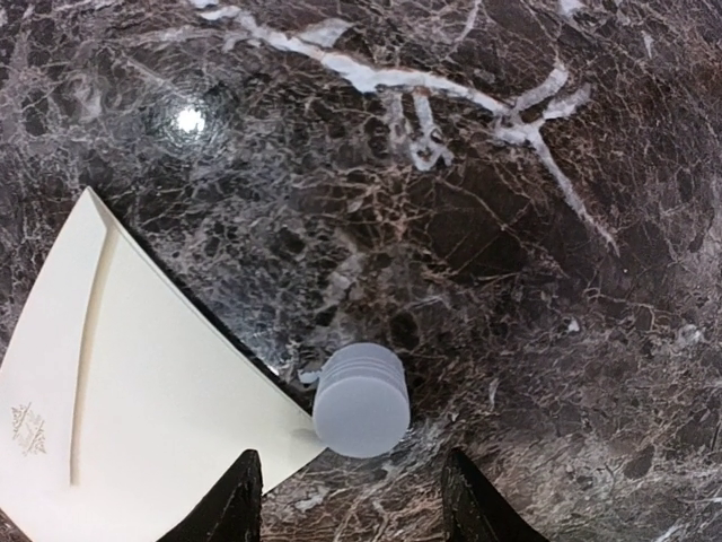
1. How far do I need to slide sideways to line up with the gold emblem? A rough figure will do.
I'd say 14 centimeters to the left.
